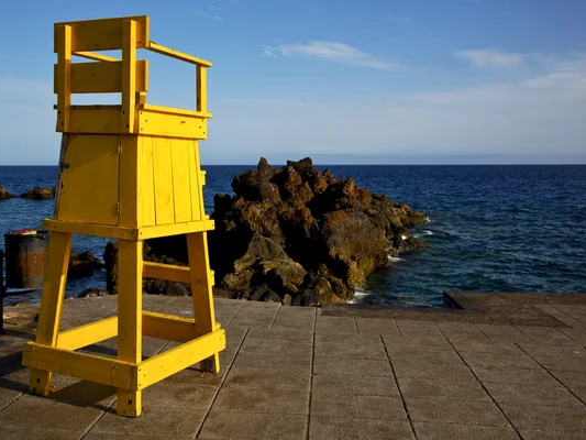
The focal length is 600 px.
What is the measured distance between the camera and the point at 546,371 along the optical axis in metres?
5.53

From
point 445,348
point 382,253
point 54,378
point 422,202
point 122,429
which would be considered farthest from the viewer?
point 422,202

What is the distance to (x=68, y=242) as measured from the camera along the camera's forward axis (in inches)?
184

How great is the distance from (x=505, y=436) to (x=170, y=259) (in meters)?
17.5

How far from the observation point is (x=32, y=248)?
6098 millimetres

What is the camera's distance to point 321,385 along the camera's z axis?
16.3 feet

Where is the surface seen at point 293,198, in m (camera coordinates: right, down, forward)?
(0.00, -0.85, 23.95)

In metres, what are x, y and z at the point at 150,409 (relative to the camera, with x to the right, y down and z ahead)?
(-1.05, 1.39, 4.40)

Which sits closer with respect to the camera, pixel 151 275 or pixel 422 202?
pixel 151 275

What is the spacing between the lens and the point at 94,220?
4.47 metres

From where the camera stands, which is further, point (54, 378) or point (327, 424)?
point (54, 378)

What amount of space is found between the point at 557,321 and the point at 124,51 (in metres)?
5.95

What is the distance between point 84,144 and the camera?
4484 millimetres

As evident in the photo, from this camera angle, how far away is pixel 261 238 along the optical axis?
60.5 ft

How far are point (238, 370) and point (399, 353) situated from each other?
1639 millimetres

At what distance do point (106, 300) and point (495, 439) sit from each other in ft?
17.8

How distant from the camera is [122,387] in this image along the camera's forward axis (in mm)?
4293

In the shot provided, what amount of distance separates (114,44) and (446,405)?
3642 millimetres

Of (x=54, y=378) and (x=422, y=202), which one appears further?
(x=422, y=202)

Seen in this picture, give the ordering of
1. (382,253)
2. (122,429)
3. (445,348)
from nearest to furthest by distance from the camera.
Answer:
(122,429), (445,348), (382,253)

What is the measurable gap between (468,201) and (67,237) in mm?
55645

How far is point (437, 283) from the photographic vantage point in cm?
2127

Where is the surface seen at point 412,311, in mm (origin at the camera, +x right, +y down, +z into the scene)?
(1519, 1164, 7629)
